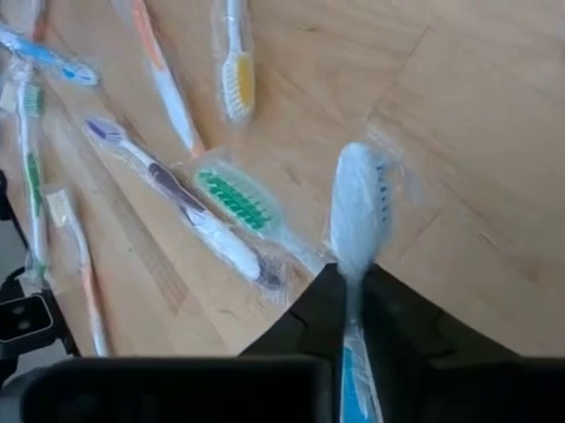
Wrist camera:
[request] Does the spot at x=188, y=58 appear deeper in the image than the spot at x=427, y=242?
[reply] Yes
[request] Does the spot at x=200, y=253 appear deeper in the image than the spot at x=549, y=47?
[reply] Yes
[request] Does the spot at x=276, y=119 appear deeper in the image than the spot at x=38, y=301?
[reply] No
[request] What is the depth value of the spot at x=100, y=373?
[reply] About 3.6 cm
